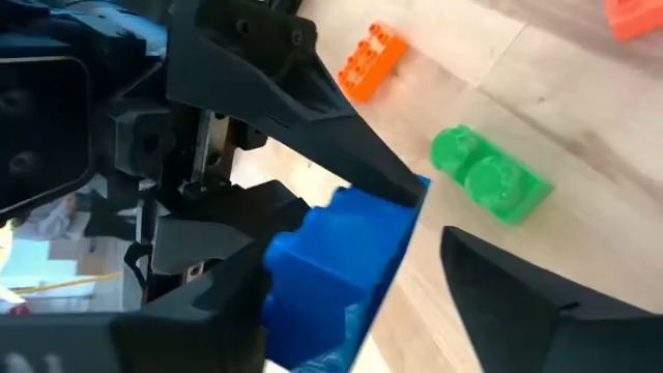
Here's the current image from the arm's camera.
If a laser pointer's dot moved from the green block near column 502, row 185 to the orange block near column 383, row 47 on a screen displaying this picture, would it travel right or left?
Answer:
left
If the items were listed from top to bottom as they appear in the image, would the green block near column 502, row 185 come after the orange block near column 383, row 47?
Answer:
yes
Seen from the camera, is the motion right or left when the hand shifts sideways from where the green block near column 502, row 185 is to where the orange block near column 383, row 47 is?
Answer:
left
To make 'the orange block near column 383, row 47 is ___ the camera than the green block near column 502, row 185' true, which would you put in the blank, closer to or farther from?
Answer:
farther from
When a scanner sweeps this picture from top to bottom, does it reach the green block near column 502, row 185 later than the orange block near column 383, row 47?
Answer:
yes
